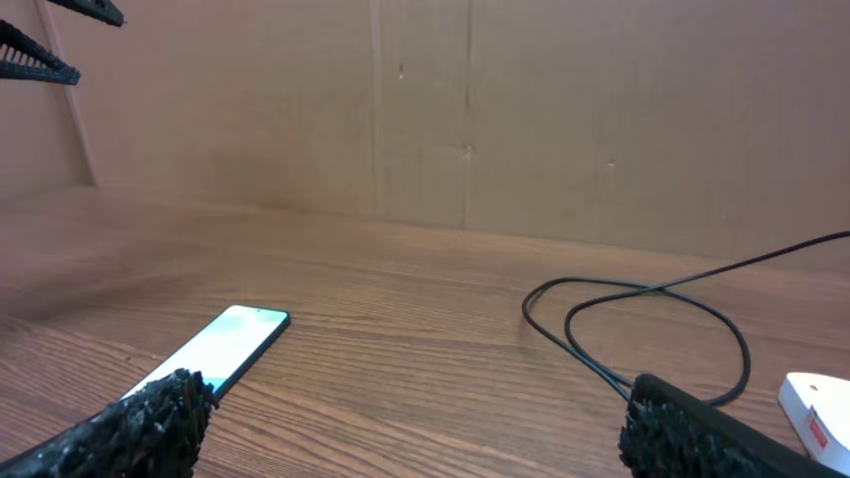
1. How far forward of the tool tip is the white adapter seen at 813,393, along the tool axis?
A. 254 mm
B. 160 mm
B. 160 mm
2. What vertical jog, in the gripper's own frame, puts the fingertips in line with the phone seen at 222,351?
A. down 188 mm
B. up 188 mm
A. down 188 mm
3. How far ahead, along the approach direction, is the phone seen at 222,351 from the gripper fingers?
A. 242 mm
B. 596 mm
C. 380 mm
A. 242 mm
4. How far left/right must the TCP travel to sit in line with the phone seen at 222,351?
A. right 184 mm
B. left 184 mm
B. left 184 mm
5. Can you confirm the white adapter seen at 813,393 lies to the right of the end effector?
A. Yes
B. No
A. Yes
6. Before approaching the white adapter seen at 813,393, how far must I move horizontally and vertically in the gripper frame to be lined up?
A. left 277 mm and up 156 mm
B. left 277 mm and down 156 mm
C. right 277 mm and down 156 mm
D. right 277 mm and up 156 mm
C. right 277 mm and down 156 mm
